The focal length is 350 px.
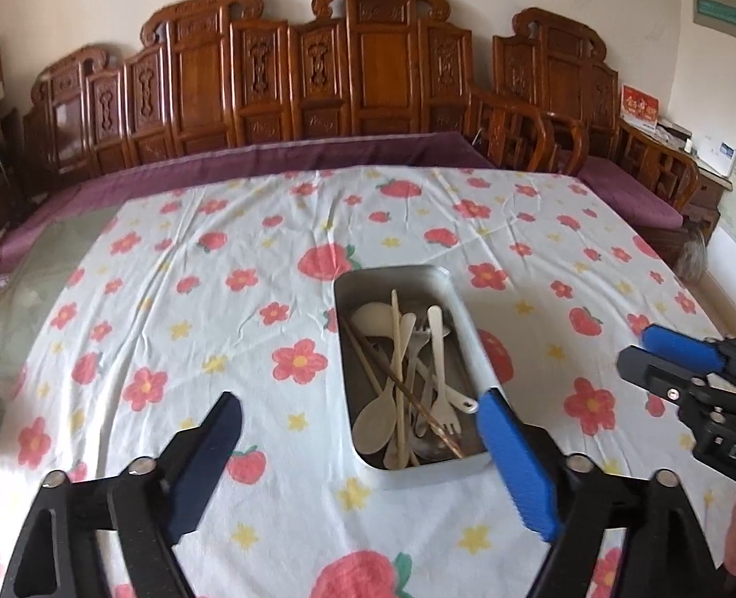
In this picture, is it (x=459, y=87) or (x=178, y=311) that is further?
(x=459, y=87)

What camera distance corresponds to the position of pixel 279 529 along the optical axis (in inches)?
8.45

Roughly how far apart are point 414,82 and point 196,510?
137.1cm

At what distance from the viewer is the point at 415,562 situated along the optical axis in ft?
0.650

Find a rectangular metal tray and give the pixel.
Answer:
[345,314]

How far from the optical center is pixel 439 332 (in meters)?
0.334

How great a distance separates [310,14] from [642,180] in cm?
152.7

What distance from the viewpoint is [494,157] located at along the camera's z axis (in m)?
1.017

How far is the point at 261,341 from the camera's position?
1.152 feet

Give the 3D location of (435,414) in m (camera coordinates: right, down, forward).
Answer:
(0.058, 0.100, 0.284)

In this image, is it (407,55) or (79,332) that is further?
(407,55)

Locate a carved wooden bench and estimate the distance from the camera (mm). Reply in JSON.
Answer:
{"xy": [362, 73], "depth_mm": 1079}

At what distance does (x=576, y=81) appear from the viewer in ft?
3.608

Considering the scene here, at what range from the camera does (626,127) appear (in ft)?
3.672

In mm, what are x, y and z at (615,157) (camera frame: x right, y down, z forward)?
(1183, -678, 1233)

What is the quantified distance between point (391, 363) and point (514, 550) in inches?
8.07

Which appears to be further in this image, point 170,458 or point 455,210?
point 455,210

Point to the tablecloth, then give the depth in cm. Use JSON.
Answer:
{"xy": [250, 280], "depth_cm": 42.2}

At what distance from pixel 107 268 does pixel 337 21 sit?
45.17 inches

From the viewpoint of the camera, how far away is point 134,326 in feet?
1.179
